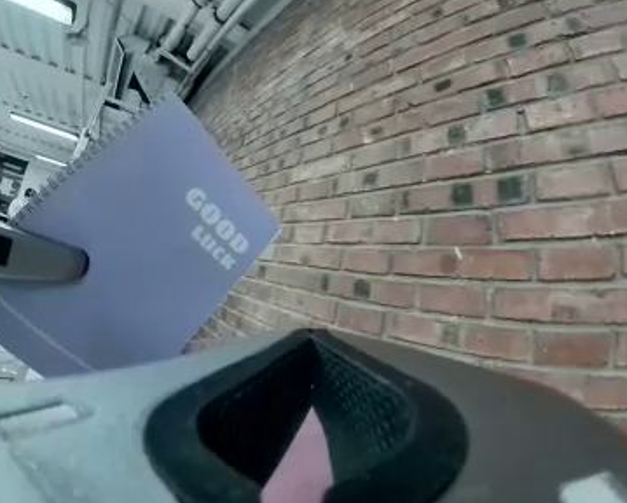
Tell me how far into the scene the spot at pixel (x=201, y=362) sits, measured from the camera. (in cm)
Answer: 8.3 cm
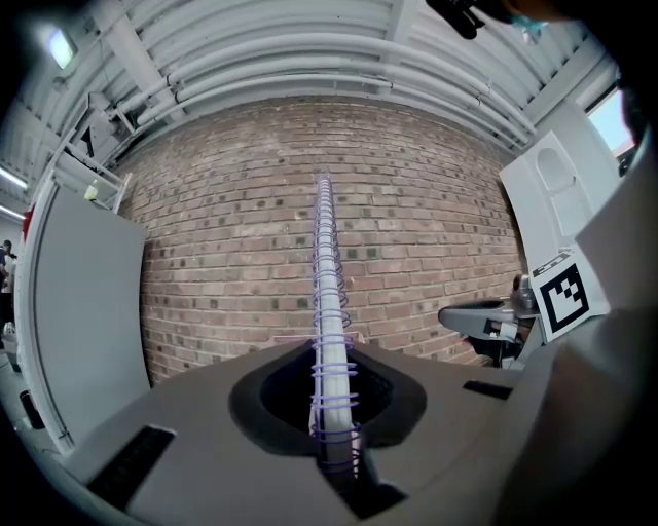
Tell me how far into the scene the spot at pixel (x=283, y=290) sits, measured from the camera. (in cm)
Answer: 55.7 cm
